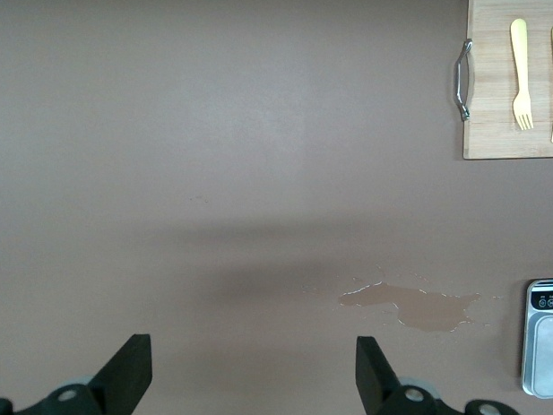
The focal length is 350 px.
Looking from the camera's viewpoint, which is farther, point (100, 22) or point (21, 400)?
point (21, 400)

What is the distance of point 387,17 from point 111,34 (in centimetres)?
40.6

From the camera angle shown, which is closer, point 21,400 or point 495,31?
point 495,31

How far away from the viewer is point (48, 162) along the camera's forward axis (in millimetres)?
526

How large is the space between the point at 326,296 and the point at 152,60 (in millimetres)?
452

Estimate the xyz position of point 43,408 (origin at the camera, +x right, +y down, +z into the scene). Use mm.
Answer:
(-67, 58, 98)

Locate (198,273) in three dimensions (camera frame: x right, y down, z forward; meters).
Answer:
(-0.125, 0.106, 0.555)

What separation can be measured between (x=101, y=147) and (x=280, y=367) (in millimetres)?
454

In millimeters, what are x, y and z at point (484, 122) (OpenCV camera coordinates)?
(321, -131, 532)

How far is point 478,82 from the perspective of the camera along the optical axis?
1.724 feet

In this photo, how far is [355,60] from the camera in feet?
1.71

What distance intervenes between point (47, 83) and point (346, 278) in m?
0.54

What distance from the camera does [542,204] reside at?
559mm

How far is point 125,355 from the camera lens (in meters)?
0.14

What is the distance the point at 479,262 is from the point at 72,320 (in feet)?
2.22

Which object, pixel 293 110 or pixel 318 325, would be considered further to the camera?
pixel 318 325

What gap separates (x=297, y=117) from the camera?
52.9cm

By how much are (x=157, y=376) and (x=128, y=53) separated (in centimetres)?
51.5

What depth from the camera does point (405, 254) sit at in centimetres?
56.2

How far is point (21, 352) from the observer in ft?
1.85

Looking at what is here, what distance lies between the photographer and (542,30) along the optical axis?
519 mm
